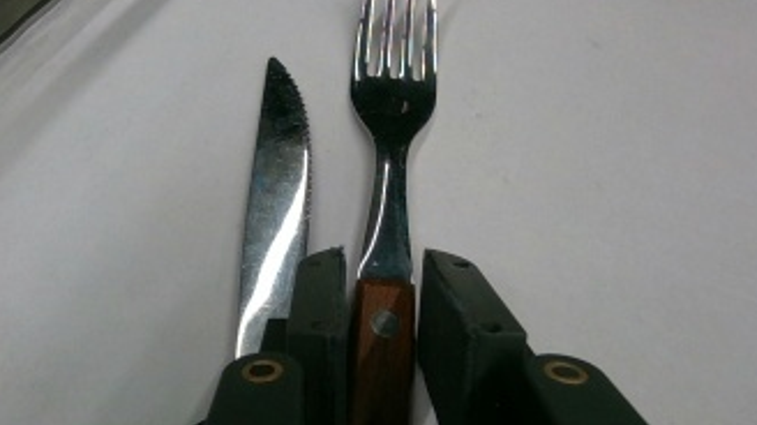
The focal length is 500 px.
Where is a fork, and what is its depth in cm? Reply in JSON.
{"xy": [393, 98], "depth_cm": 13.8}
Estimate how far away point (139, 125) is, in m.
0.14
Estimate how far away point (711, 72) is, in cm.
15.0
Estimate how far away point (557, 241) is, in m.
0.12
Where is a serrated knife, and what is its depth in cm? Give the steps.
Pixel: (275, 202)
Edge pixels: (248, 205), (308, 212)
Span in the image = √((308 - 248)² + (212 - 205)²) = 60 px
Physical span ≈ 1.5 cm
Distance = focal length · physical span / span in the image = 500 · 1.5 / 60 = 12.5 cm
